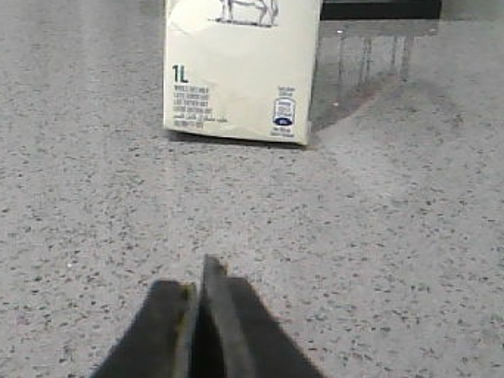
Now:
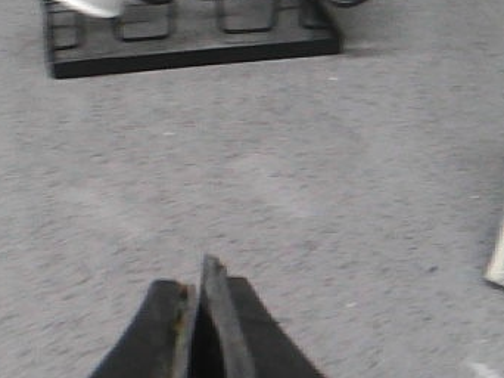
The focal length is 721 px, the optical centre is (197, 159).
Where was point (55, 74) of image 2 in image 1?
hidden
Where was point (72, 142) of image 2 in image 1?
hidden
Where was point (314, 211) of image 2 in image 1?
[418, 95]
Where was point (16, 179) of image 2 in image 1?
[133, 67]
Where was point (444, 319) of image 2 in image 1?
out of view
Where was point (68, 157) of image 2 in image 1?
hidden
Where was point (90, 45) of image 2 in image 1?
hidden
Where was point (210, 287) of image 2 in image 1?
on the gripper
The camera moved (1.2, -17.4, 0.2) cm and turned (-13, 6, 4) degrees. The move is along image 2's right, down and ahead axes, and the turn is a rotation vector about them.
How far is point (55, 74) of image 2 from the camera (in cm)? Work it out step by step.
Match in image 1: hidden, so can't triangulate
Depth by eye ≈ 53.1 cm
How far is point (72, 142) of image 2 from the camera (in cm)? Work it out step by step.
Match in image 1: hidden, so can't triangulate
Depth by eye ≈ 47.5 cm
